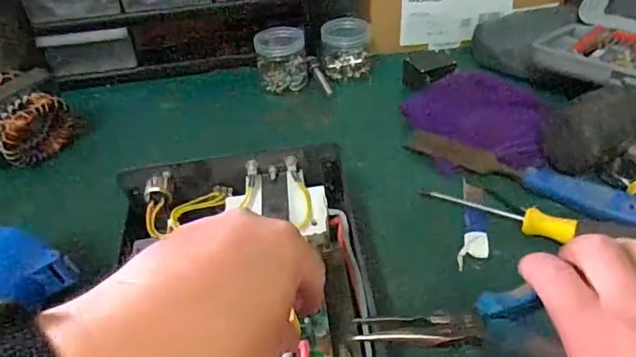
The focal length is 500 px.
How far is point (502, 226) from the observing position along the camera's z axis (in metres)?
0.442

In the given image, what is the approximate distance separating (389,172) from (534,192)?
138mm

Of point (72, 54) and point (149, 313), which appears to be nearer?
point (149, 313)

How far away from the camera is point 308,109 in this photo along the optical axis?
636mm

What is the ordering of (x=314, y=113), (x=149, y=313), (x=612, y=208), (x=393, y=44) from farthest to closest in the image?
(x=393, y=44), (x=314, y=113), (x=612, y=208), (x=149, y=313)

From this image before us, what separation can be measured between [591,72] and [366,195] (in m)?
0.269

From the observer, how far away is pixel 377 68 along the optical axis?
66.5 centimetres

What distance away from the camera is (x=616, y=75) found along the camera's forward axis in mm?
513

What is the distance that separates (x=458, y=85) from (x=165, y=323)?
1.626 ft

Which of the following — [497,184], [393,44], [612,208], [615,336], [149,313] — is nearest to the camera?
[149,313]

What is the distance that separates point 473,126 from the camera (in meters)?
0.532

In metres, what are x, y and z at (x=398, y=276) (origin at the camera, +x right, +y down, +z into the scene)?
(0.067, 0.082, 0.422)

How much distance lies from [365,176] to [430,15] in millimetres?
297

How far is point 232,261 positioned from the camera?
0.650 feet

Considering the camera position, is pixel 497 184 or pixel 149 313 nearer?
pixel 149 313

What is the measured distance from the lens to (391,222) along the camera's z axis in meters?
0.468

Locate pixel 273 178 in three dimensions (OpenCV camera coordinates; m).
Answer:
(-0.034, 0.000, 0.391)

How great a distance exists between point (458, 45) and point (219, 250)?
0.600m

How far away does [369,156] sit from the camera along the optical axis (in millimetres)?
541

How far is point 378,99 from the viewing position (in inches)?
24.27

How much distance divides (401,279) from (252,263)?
24.3cm

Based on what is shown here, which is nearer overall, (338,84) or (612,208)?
(612,208)

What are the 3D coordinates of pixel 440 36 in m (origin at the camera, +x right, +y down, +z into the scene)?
(0.172, -0.200, 0.706)
